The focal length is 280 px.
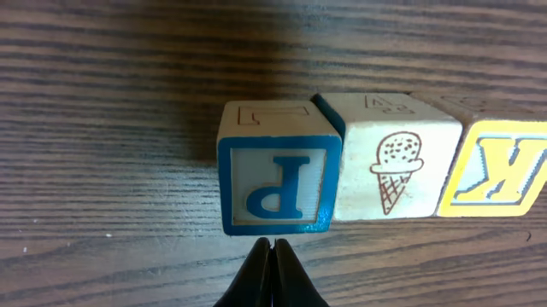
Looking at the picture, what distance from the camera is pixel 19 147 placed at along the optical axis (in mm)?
90

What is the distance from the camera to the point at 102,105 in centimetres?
8.7

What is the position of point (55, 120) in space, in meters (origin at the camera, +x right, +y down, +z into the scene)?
(-0.068, -0.010, 0.087)

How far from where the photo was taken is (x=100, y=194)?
0.100 meters

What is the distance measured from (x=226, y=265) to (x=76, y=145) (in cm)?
7.5

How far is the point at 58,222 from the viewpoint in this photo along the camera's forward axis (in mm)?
104

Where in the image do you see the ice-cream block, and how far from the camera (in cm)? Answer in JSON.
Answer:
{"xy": [393, 162], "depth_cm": 7.0}

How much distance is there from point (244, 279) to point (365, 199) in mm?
37

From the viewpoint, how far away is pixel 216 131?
94 millimetres

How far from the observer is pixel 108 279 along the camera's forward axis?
4.65 inches

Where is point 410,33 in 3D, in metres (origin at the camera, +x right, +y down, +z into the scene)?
(0.044, -0.037, 0.086)

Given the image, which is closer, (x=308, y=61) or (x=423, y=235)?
(x=308, y=61)

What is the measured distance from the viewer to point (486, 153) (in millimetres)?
72

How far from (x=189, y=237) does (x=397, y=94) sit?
0.095 meters

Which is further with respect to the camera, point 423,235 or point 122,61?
point 423,235

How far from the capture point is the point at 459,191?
0.249ft

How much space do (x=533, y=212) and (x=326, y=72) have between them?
12.0 cm

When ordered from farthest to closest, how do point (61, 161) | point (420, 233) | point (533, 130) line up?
point (420, 233), point (61, 161), point (533, 130)
